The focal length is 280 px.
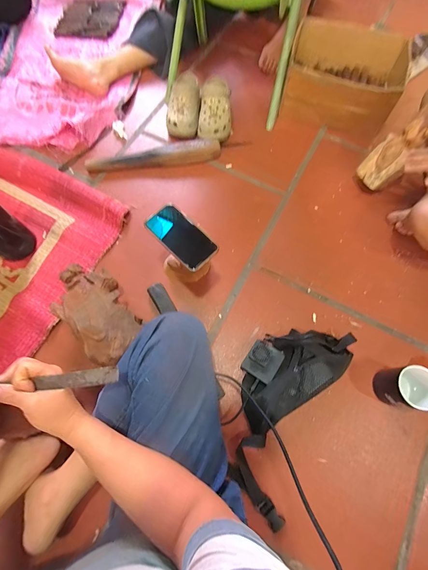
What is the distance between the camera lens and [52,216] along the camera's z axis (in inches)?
30.20

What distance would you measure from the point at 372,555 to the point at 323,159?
93.3cm

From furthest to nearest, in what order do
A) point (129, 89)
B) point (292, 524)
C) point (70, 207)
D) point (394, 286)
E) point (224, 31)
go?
point (224, 31) > point (129, 89) > point (70, 207) > point (394, 286) > point (292, 524)

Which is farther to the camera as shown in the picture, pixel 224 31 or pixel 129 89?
pixel 224 31

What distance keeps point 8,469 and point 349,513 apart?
2.049 feet

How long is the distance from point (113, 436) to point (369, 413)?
0.526 metres

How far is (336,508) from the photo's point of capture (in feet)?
1.778

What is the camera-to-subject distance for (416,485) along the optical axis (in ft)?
1.788

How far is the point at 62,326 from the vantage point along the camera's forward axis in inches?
26.25

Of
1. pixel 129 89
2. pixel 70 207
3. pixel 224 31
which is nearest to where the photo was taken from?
pixel 70 207

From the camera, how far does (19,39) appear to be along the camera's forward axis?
948mm

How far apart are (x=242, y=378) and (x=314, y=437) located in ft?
0.631

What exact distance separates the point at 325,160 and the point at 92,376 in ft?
2.732

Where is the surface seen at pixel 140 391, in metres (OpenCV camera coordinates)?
(-0.108, 0.157, 0.403)

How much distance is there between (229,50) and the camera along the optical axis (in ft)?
3.236

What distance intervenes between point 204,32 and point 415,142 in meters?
0.807

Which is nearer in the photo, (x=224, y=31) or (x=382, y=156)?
(x=382, y=156)

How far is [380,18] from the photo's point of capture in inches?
41.40

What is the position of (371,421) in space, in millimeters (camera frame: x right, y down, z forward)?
(336, 291, 586)

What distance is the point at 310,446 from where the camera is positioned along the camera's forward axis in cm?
58.4

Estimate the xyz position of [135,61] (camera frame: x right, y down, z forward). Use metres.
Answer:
(-0.258, -0.735, 0.906)

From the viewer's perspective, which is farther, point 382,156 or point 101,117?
point 101,117

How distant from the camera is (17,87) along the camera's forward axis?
899 millimetres
